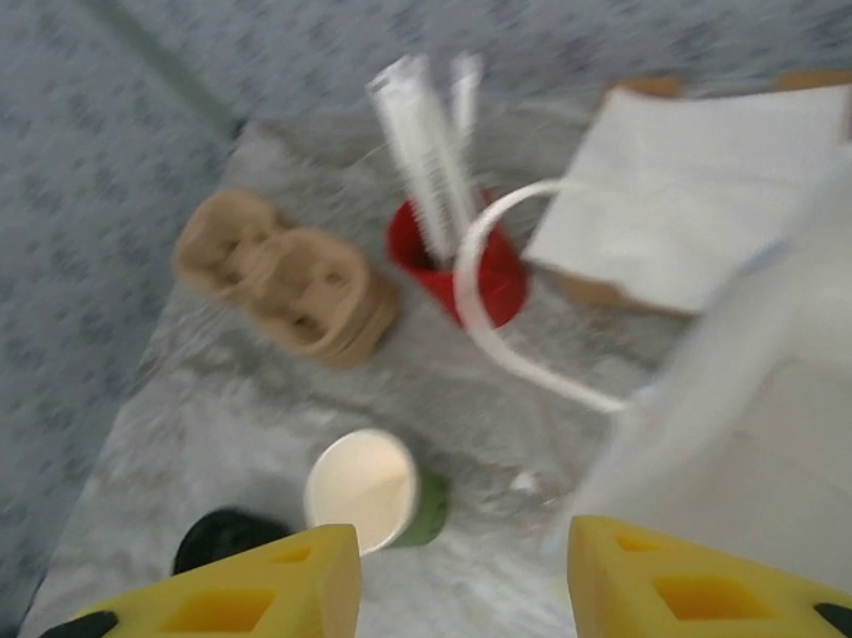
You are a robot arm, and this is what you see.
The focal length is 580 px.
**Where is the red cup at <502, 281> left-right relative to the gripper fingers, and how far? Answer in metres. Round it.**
0.04 m right.

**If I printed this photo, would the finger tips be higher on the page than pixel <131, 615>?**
Yes.

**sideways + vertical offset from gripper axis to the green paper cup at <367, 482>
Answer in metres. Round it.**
0.07 m left and 0.25 m down.

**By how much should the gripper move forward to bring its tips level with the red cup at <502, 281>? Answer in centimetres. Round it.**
39 cm.

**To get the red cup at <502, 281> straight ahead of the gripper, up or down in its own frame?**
Down.

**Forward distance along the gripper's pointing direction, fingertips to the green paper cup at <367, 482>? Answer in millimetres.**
315 mm.

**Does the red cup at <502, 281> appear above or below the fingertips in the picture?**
Above.

